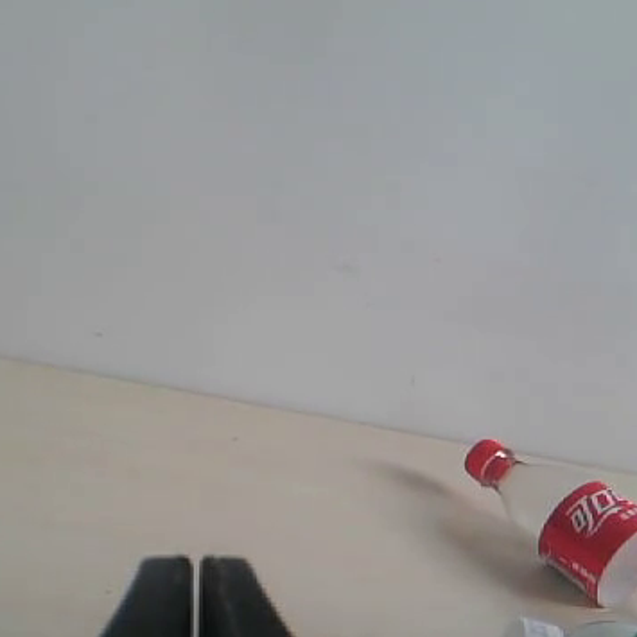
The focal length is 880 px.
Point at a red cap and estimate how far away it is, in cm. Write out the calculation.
Pixel: (488, 462)
Edges: (473, 478), (503, 445)
Size in the image = sqrt((503 - 473)^2 + (478 - 445)^2) = 45 px
Real size ≈ 3.1 cm
Distance from the camera = focal length * real size / size in the image = 880 * 3.1 / 45 = 60.6 cm
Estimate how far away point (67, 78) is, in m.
0.59
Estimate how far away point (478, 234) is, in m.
0.65
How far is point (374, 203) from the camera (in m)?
0.64
